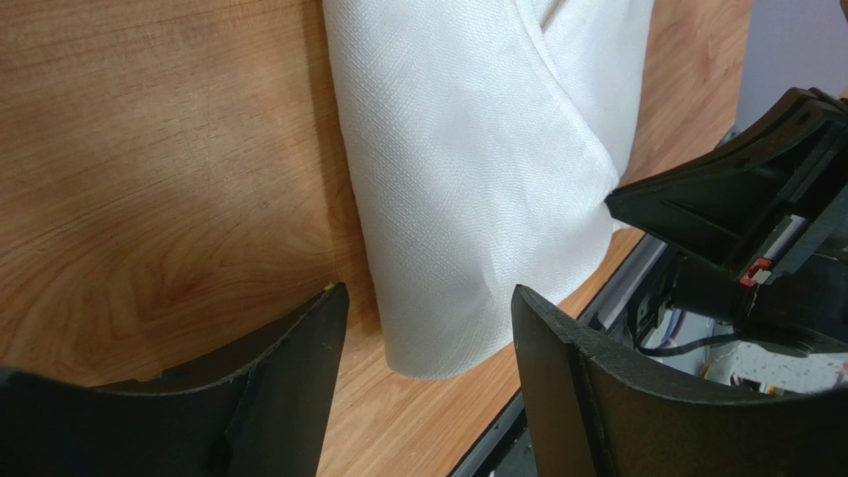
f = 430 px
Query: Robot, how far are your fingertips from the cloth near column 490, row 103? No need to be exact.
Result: 9 cm
